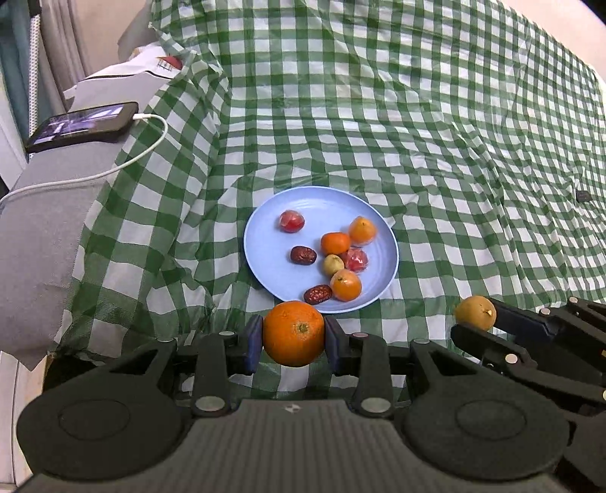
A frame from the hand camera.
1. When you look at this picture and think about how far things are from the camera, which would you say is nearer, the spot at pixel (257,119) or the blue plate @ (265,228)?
blue plate @ (265,228)
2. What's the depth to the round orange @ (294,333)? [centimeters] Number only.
12.5
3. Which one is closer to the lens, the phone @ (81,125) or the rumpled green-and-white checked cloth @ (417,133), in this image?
phone
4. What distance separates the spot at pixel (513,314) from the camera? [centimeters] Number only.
13.8
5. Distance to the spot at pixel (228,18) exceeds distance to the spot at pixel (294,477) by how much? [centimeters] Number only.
41.8
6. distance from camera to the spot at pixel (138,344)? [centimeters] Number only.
20.3
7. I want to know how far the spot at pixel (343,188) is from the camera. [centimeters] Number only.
44.5
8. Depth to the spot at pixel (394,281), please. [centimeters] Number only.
35.7
